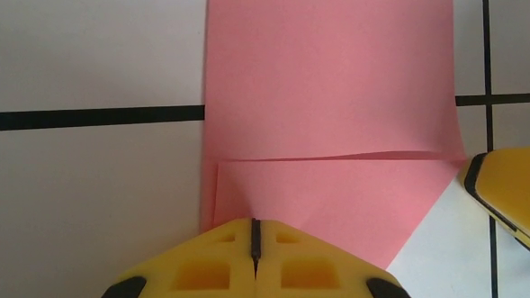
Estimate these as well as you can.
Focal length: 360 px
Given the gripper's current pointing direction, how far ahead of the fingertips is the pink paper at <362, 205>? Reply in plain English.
Around 0.020 m forward.
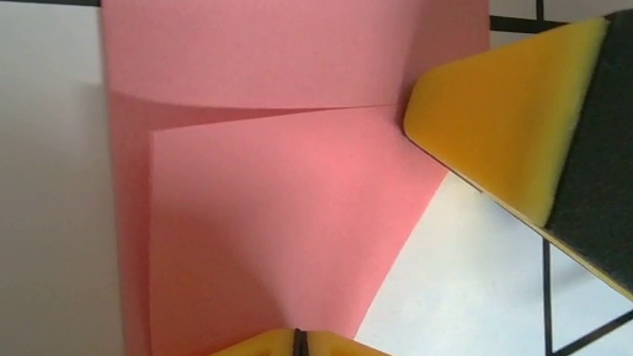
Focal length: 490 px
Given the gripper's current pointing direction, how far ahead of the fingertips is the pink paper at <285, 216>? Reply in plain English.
Around 0.014 m forward.
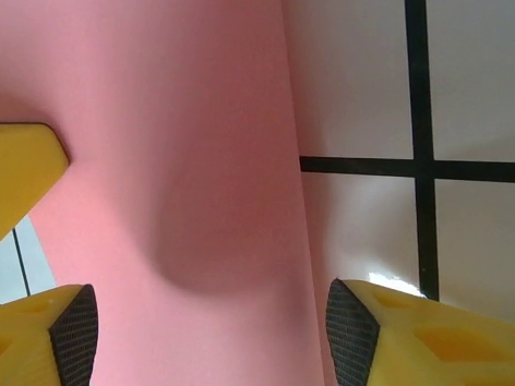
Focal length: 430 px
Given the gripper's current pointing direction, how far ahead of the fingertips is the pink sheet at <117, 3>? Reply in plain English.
Around 0.042 m forward.
